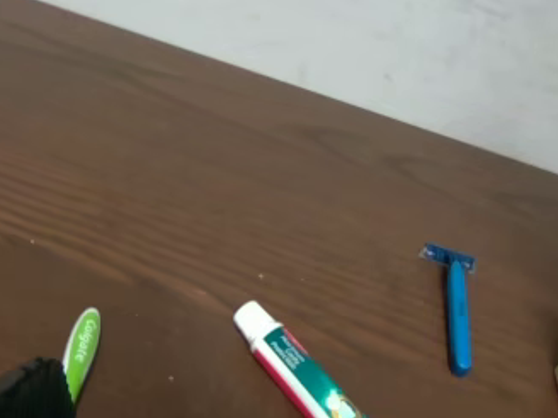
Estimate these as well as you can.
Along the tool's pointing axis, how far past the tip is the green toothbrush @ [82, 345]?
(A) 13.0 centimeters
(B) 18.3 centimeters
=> (A)
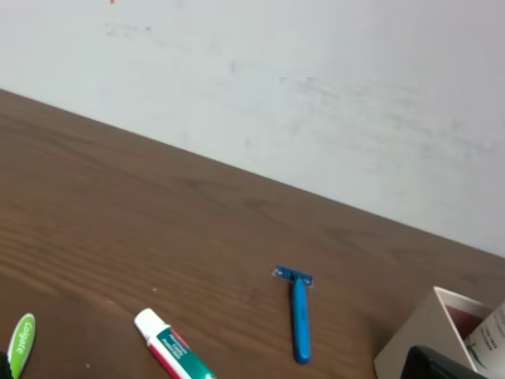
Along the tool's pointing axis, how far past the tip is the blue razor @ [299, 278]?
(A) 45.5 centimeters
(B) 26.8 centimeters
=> (B)
